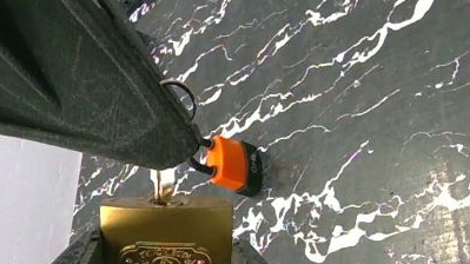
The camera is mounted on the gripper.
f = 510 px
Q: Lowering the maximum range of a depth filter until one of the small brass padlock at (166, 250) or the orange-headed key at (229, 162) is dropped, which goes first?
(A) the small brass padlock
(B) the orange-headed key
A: B
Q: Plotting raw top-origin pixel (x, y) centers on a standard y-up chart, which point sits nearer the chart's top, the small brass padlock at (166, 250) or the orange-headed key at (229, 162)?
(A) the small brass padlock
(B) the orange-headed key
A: A
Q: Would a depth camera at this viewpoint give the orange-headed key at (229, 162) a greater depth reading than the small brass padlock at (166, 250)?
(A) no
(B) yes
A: B
